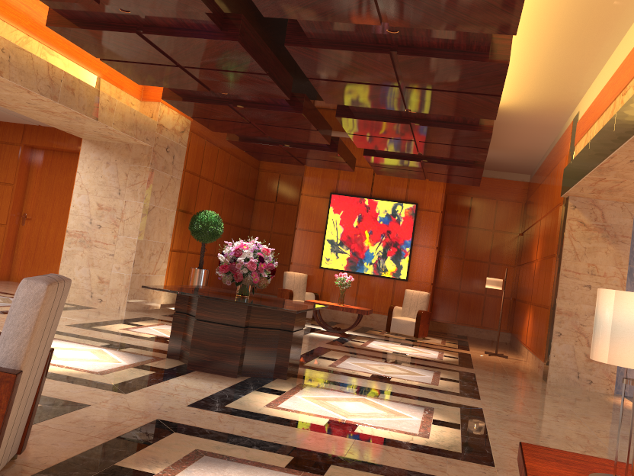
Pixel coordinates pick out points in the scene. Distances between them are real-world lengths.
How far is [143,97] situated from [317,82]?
463 centimetres

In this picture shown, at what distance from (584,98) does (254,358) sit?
613 cm

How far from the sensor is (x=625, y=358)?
2489 mm

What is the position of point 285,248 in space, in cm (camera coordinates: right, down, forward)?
(-83, 26, 1776)

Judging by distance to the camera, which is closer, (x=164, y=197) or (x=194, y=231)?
(x=164, y=197)

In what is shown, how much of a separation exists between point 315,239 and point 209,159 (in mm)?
2966

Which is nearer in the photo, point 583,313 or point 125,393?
point 125,393

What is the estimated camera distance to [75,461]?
11.9 ft

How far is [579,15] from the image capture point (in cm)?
696

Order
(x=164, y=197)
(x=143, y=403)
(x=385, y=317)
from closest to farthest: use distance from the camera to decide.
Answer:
1. (x=143, y=403)
2. (x=164, y=197)
3. (x=385, y=317)

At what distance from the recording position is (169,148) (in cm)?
1182

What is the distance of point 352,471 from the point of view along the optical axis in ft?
13.6

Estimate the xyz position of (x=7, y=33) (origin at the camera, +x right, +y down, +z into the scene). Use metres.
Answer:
(-3.67, -2.41, 7.96)

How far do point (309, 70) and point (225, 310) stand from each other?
2.74m

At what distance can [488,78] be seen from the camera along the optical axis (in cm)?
665

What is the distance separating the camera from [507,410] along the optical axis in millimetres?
7066

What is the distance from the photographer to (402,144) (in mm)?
10655

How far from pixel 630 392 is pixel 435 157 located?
487 cm

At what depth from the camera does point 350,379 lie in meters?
7.55

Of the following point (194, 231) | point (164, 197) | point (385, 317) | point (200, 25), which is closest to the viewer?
point (200, 25)

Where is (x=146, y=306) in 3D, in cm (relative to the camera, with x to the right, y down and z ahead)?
(-296, 118, 1185)

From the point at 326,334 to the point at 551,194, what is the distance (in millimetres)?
4630

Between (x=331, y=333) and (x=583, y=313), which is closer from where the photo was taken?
(x=583, y=313)
